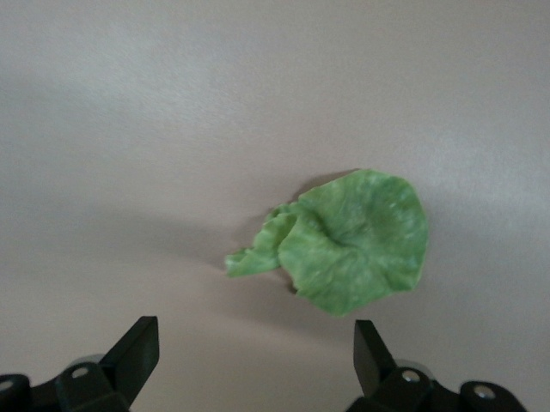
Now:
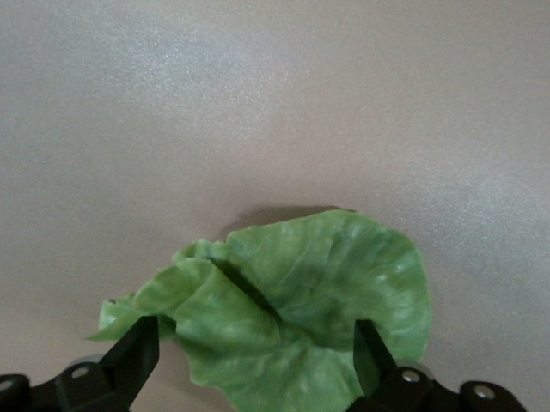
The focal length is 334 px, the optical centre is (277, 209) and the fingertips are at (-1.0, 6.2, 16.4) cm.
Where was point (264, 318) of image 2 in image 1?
[329, 241]
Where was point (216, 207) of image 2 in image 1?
[287, 182]
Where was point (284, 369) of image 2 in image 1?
[345, 273]
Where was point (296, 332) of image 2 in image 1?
[349, 247]
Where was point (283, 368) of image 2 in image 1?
[345, 272]
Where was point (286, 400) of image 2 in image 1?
[350, 293]
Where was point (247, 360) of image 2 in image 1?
[324, 270]
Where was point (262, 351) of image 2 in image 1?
[331, 263]
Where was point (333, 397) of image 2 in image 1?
[377, 287]
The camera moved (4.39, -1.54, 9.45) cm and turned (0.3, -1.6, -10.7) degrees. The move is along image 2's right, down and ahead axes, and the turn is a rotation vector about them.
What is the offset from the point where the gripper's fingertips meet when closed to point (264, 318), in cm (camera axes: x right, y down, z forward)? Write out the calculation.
In image 1: (329, 241)
Lens distortion: small
With the camera's turn undone = (329, 241) rotated by (-0.3, 1.6, 10.7) degrees = (332, 253)
Parallax in x = 332 - 264 = 68 px
Pixels from centre = 332 - 277 = 55 px
Depth = (focal length * move right - pixels from centre * move ahead) / parallax = (334 * 4.39 - 55 * 9.45) / 68 = (1466.26 - 519.75) / 68 = 946.51 / 68 = 13.9 cm
Right of the camera = (x - centre x) * depth / focal length = (264 - 277) * 13.9 / 334 = -0.5 cm
Down from the camera = (y - centre y) * depth / focal length = (318 - 209) * 13.9 / 334 = 4.5 cm
From the fingertips = (right, down, depth) - fingertips = (-0.5, 4.5, 13.9) - (-1.0, 6.2, 16.4) = (0.5, -1.7, -2.5) cm
Is that point where the fingertips would close? no
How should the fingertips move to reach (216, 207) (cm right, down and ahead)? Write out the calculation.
In image 1: (287, 182)
Lens distortion: small
With the camera's turn undone = (287, 182) rotated by (-0.3, 1.6, 10.7) degrees = (301, 187)
Parallax in x = 301 - 216 = 85 px
Pixels from centre = 301 - 277 = 24 px
Depth = (focal length * move right - pixels from centre * move ahead) / parallax = (334 * 4.39 - 24 * 9.45) / 85 = (1466.26 - 226.8) / 85 = 1239.46 / 85 = 14.6 cm
Right of the camera = (x - centre x) * depth / focal length = (216 - 277) * 14.6 / 334 = -2.7 cm
Down from the camera = (y - centre y) * depth / focal length = (207 - 209) * 14.6 / 334 = -0.1 cm
From the fingertips = (right, down, depth) - fingertips = (-2.7, -0.1, 14.6) - (-1.0, 6.2, 16.4) = (-1.7, -6.3, -1.8) cm
Is that point where the fingertips would close? no
